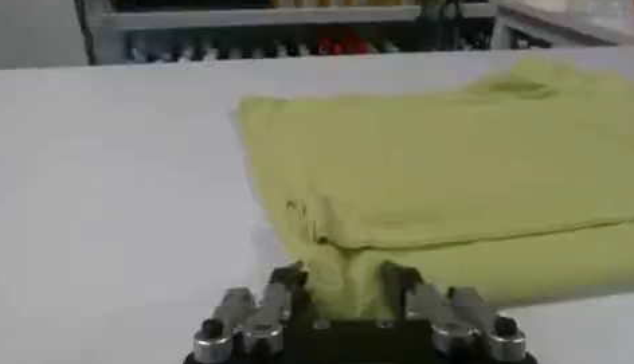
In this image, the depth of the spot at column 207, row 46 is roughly 138 cm.
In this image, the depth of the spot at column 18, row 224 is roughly 28 cm.
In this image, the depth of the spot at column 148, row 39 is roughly 144 cm.
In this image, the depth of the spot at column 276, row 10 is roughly 122 cm.
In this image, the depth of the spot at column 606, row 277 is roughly 24 cm.
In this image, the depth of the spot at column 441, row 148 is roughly 37 cm.
